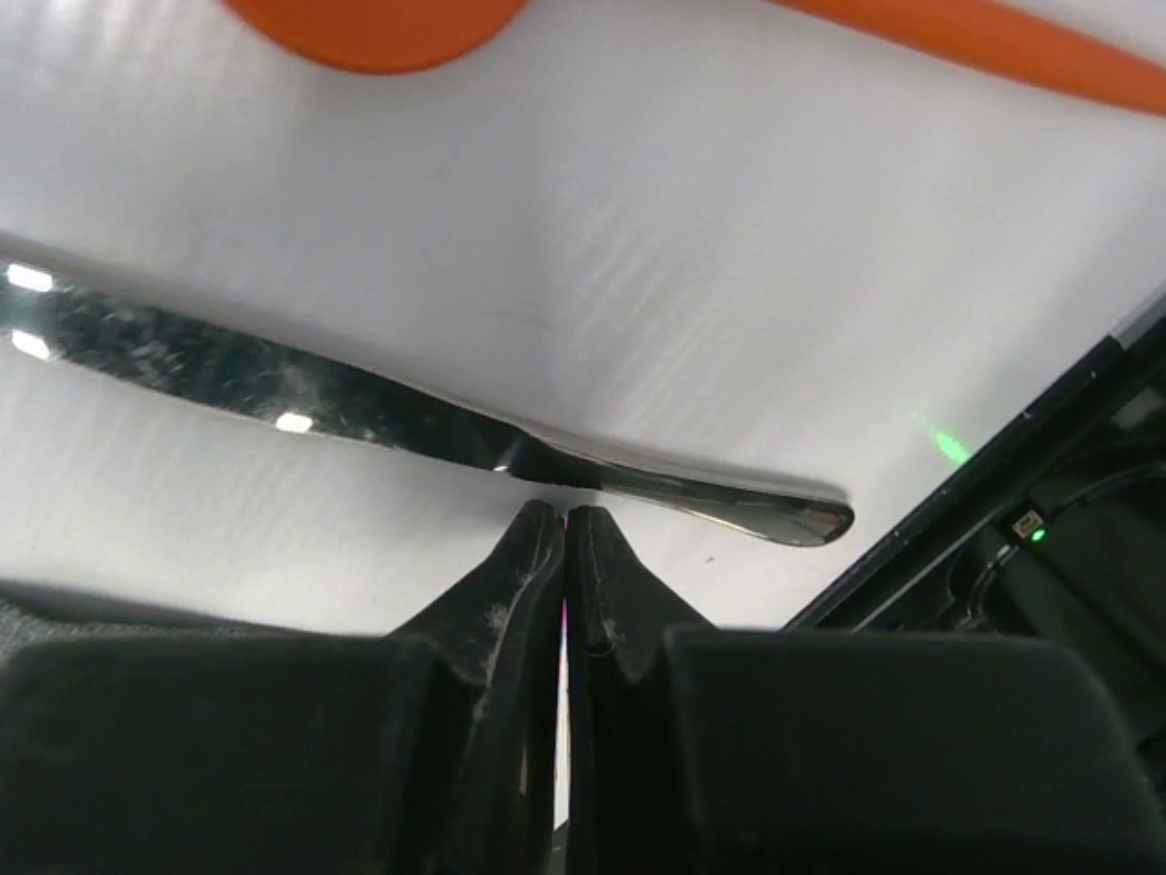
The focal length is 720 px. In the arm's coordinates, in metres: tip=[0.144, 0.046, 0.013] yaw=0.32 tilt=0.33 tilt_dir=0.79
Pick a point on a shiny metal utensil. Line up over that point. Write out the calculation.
Shiny metal utensil: pixel (55, 318)
Where the gripper would land: (562, 512)
Gap right in the image ~ -0.070 m
Gap up in the image ~ 0.061 m
Image right, in the arm's axes = (cos(yaw), sin(yaw)) = (cos(0.32), sin(0.32)) = (0.949, 0.315)
Image up, in the arm's axes = (-sin(yaw), cos(yaw)) = (-0.315, 0.949)
Move = gap right * image right + gap up * image up = -0.070 * (0.949, 0.315) + 0.061 * (-0.315, 0.949) = (-0.086, 0.036) m
Goal = tip + move = (0.144, 0.046) + (-0.086, 0.036) = (0.058, 0.082) m
Length of the move = sqrt((-0.086)**2 + 0.036**2) = 0.093 m
Lined up to begin with (within 0.02 m)? 0.093 >= 0.02, so no
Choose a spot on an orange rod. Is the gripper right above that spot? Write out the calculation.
Orange rod: pixel (993, 37)
Where the gripper would land: (562, 512)
Gap right in the image ~ 0.066 m
Gap up in the image ~ 0.088 m
Image right, in the arm's axes = (cos(yaw), sin(yaw)) = (cos(0.32), sin(0.32)) = (0.949, 0.315)
Image up, in the arm's axes = (-sin(yaw), cos(yaw)) = (-0.315, 0.949)
Move = gap right * image right + gap up * image up = 0.066 * (0.949, 0.315) + 0.088 * (-0.315, 0.949) = (0.035, 0.104) m
Goal = tip + move = (0.144, 0.046) + (0.035, 0.104) = (0.179, 0.150) m
Length of the move = sqrt(0.035**2 + 0.104**2) = 0.110 m
Lined up (within 0.02 m)? 0.110 >= 0.02, so no
